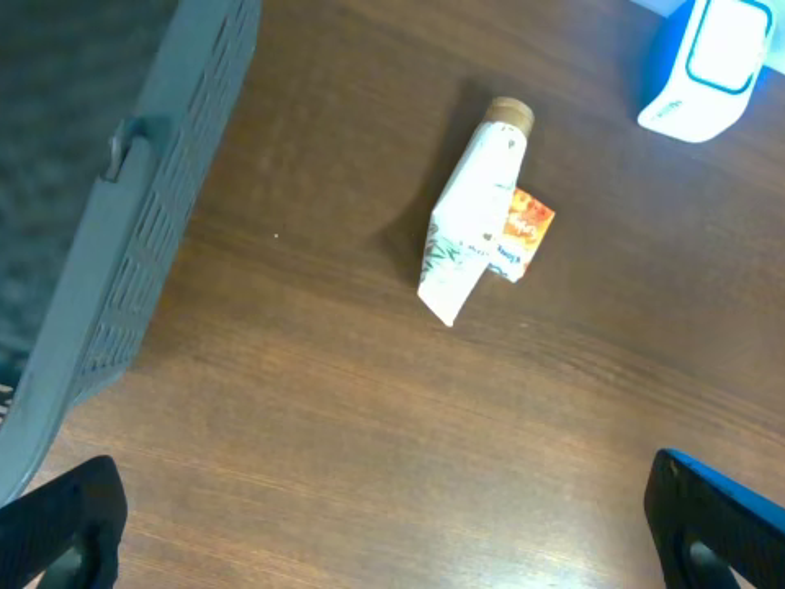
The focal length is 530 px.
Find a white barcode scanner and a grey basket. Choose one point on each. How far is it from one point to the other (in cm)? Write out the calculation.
White barcode scanner: pixel (717, 33), depth ≈ 51.1 cm
Grey basket: pixel (25, 220), depth ≈ 43.1 cm
Offset across the image ≈ 64.7 cm
Depth offset = 51.1 - 43.1 = 8.0 cm
Total distance = sqrt(offset across the image^2 + depth offset^2) = sqrt(64.7^2 + 8.0^2) = 65.2 cm
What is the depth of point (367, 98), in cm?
51.4
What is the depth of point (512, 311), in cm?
51.6
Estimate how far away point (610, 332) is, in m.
0.535
